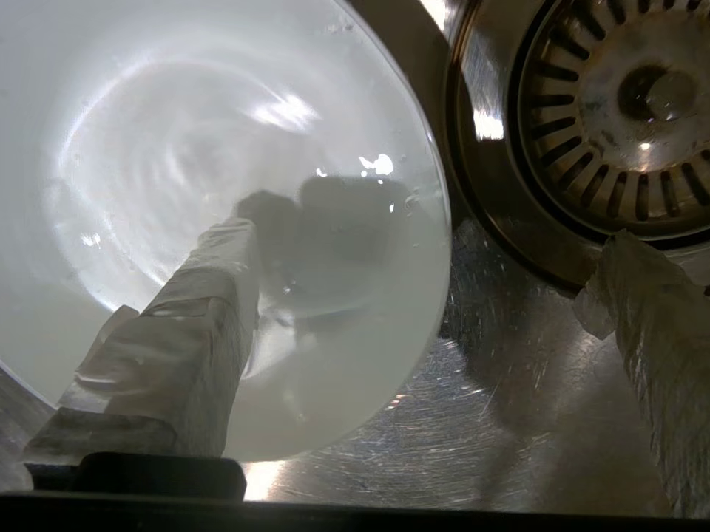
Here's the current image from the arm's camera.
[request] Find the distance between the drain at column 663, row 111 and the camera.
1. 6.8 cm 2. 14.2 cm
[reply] 2
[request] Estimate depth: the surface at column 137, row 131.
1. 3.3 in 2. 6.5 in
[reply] 2
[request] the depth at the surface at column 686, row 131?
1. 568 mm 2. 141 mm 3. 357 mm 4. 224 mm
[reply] 2
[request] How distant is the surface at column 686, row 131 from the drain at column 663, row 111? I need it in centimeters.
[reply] 1.0 cm
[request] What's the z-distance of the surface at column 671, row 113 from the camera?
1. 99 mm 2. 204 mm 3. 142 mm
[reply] 3
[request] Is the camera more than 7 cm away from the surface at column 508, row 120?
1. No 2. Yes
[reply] 2
